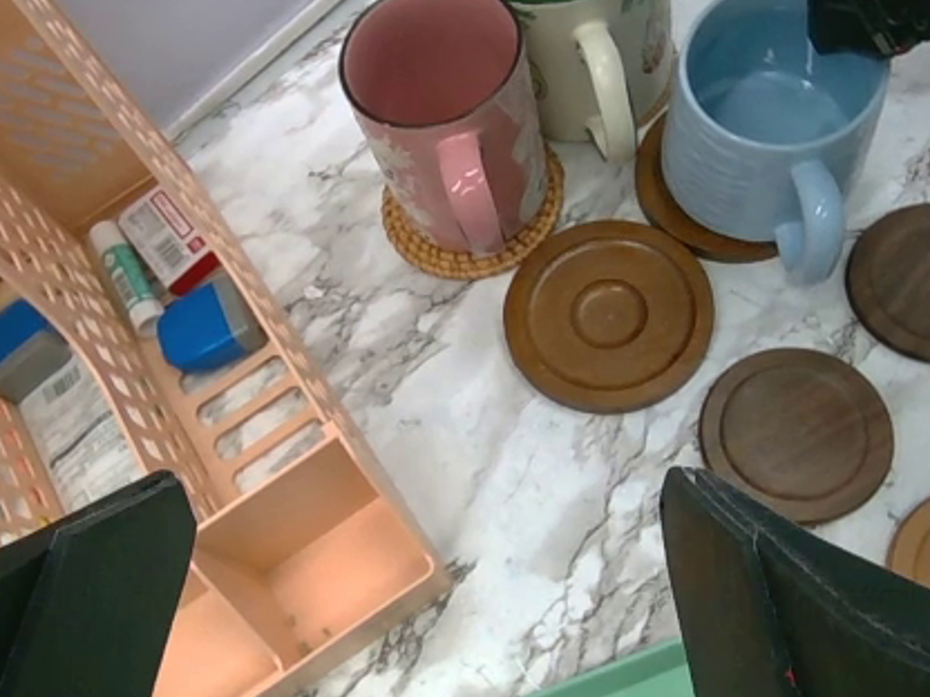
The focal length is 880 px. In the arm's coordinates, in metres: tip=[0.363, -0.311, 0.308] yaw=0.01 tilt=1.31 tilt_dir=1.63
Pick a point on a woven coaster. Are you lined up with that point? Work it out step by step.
Woven coaster: pixel (410, 244)
Going straight down, the gripper lands at: (566, 673)
Offset right in the image ≈ -0.076 m
Offset up in the image ≈ 0.236 m
Image right, in the arm's axes = (cos(yaw), sin(yaw)) = (cos(0.01), sin(0.01)) = (1.000, 0.010)
Image up, in the arm's axes = (-sin(yaw), cos(yaw)) = (-0.010, 1.000)
Move = offset right × image right + offset up × image up = -0.076 × (1.000, 0.010) + 0.236 × (-0.010, 1.000) = (-0.078, 0.235) m
Target = tip + move = (0.363, -0.311) + (-0.078, 0.235) = (0.285, -0.076) m
Length of the move = √((-0.078)² + 0.235²) = 0.248 m
Lined up (within 0.02 m)? 0.248 ≥ 0.02, so no
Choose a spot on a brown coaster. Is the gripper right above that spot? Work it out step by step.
Brown coaster: pixel (799, 434)
Going straight down, the gripper lands at: (566, 673)
Offset right in the image ≈ 0.118 m
Offset up in the image ≈ 0.106 m
Image right, in the arm's axes = (cos(yaw), sin(yaw)) = (cos(0.01), sin(0.01)) = (1.000, 0.010)
Image up, in the arm's axes = (-sin(yaw), cos(yaw)) = (-0.010, 1.000)
Move = offset right × image right + offset up × image up = 0.118 × (1.000, 0.010) + 0.106 × (-0.010, 1.000) = (0.117, 0.107) m
Target = tip + move = (0.363, -0.311) + (0.117, 0.107) = (0.480, -0.204) m
Length of the move = √(0.117² + 0.107²) = 0.159 m
Lined up (within 0.02 m)? 0.159 ≥ 0.02, so no
